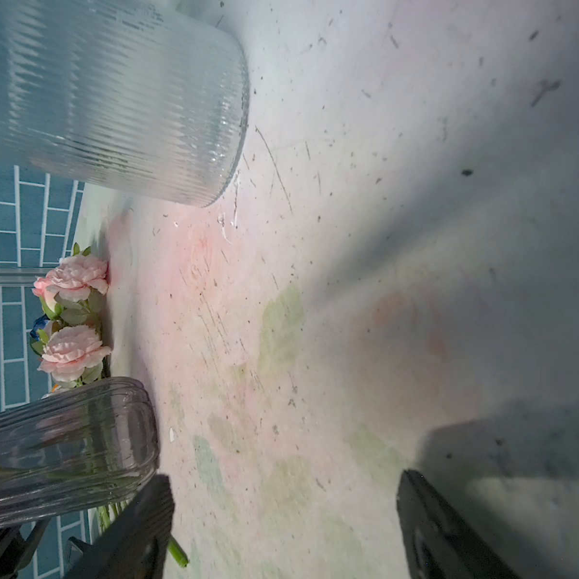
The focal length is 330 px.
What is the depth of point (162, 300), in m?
0.27
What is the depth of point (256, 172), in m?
0.16
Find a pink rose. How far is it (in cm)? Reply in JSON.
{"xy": [74, 351], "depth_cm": 39.6}
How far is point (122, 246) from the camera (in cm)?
36.9
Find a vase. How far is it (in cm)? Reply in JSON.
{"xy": [55, 457], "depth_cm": 26.3}
